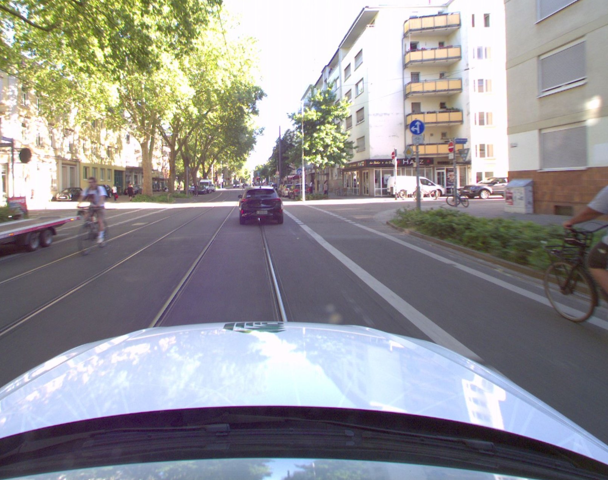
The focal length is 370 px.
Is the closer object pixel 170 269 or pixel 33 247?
pixel 170 269

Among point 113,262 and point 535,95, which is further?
point 535,95

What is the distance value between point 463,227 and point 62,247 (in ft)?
33.8

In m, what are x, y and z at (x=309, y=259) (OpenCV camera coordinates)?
(0.07, 0.37, 7.67)

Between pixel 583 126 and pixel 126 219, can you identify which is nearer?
pixel 583 126

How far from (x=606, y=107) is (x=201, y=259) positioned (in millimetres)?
13070

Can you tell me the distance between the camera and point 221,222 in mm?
14819

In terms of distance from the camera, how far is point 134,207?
27.1 metres

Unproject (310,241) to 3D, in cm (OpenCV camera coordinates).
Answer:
(12, 2, 1010)

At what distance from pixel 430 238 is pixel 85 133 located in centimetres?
4571

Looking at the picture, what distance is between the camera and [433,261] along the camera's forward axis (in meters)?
7.97

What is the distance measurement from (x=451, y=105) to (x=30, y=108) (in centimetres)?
3952

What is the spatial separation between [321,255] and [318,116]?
25.6m

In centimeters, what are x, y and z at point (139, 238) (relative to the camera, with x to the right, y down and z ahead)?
(-478, -1, 1022)

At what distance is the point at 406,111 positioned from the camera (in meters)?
33.8

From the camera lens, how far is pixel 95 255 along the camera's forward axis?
309 inches

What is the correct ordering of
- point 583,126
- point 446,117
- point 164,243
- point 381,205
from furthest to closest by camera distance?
point 446,117
point 381,205
point 583,126
point 164,243

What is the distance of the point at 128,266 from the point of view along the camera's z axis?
22.1 feet

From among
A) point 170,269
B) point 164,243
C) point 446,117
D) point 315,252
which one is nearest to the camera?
point 170,269

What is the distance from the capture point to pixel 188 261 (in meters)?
7.26

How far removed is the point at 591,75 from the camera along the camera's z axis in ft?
41.4

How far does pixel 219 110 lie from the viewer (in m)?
48.3

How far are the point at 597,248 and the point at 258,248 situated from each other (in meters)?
5.95
